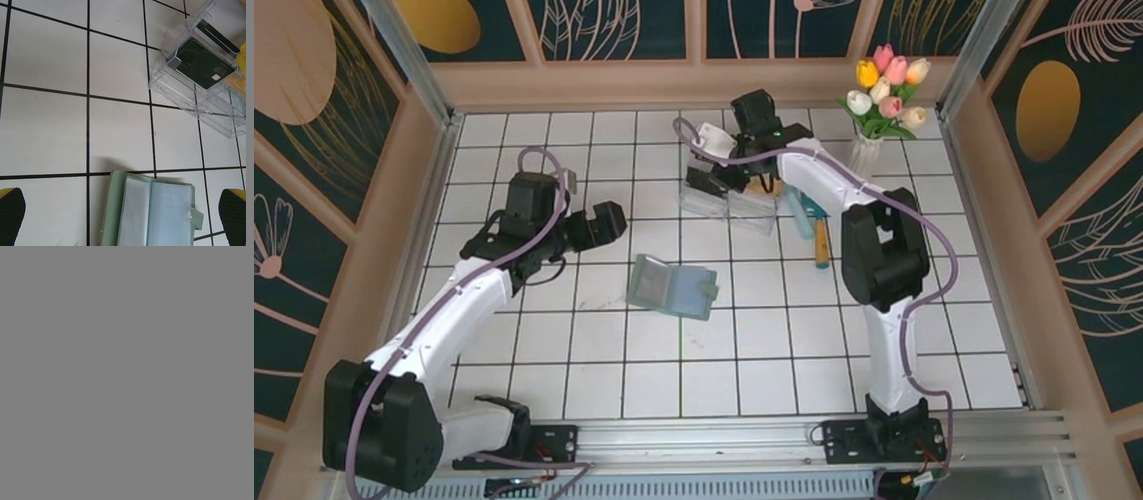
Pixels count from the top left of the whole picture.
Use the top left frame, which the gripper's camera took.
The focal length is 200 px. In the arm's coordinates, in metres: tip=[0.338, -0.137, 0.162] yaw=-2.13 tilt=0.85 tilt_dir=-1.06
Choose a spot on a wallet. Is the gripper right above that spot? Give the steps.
Wallet: pixel (153, 216)
Where the gripper would land: (55, 186)
Offset right in the picture ~ 0.125 m
Offset up in the picture ~ -0.037 m
Picture right, in the arm's axes = (cos(yaw), sin(yaw)) = (cos(-2.13), sin(-2.13)) = (-0.531, -0.848)
Picture up, in the arm's axes = (-sin(yaw), cos(yaw)) = (0.848, -0.531)
Move = offset right * picture right + offset up * picture up = 0.125 * (-0.531, -0.848) + (-0.037) * (0.848, -0.531) = (-0.098, -0.086) m
Goal = tip + move = (0.338, -0.137) + (-0.098, -0.086) = (0.240, -0.223) m
Distance to move = sqrt((-0.098)**2 + (-0.086)**2) = 0.130 m
Lined up (within 0.02 m)? 0.130 >= 0.02, so no
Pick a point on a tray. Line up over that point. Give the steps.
Tray: pixel (202, 98)
Where the gripper would land: (55, 186)
Offset right in the picture ~ 0.235 m
Offset up in the picture ~ 0.145 m
Picture right, in the arm's axes = (cos(yaw), sin(yaw)) = (cos(-2.13), sin(-2.13)) = (-0.531, -0.848)
Picture up, in the arm's axes = (-sin(yaw), cos(yaw)) = (0.848, -0.531)
Move = offset right * picture right + offset up * picture up = 0.235 * (-0.531, -0.848) + 0.145 * (0.848, -0.531) = (-0.002, -0.276) m
Goal = tip + move = (0.338, -0.137) + (-0.002, -0.276) = (0.336, -0.413) m
Distance to move = sqrt((-0.002)**2 + (-0.276)**2) = 0.276 m
Lined up before the move (within 0.02 m)? 0.276 >= 0.02, so no
